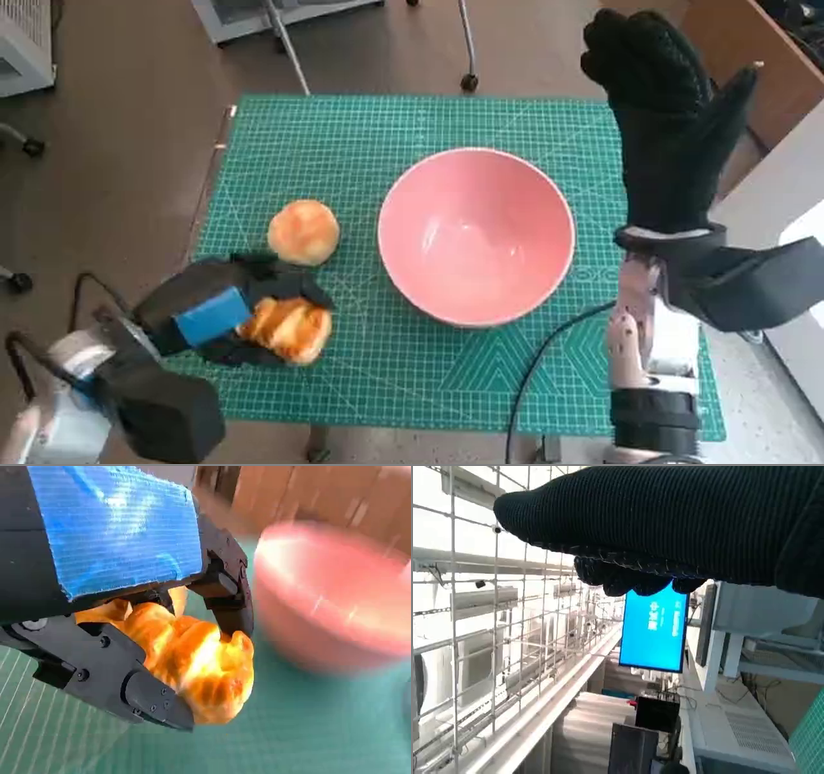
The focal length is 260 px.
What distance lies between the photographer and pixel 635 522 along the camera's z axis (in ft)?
0.21

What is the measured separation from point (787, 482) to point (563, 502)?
52 millimetres

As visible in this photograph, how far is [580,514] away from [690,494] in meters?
0.03

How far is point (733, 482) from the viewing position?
56mm

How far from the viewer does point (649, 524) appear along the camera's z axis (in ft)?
0.20

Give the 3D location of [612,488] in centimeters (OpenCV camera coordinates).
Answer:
(-0.1, -3.3, 6.4)

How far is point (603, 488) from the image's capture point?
0.213ft

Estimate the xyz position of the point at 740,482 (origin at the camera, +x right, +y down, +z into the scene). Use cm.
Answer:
(2.6, -2.9, 5.5)

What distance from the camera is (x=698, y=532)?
59 mm

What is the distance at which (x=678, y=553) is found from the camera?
6.3 centimetres

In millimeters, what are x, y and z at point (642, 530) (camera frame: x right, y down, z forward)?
(6, -22, 63)

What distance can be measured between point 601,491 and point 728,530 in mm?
32

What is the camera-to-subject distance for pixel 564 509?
0.07 meters

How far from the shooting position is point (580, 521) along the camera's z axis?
2.69 inches

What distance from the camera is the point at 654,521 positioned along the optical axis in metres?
0.06
